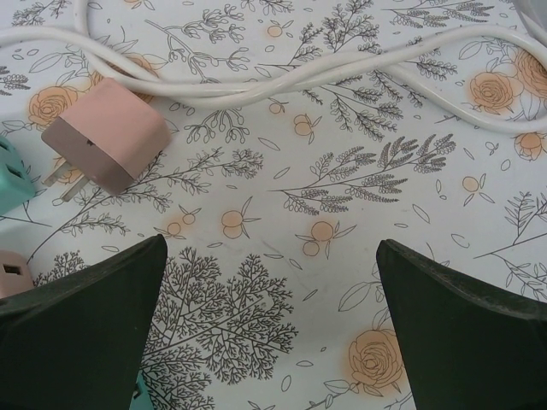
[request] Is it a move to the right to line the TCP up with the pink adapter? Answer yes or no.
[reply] no
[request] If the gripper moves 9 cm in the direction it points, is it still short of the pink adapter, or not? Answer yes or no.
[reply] no
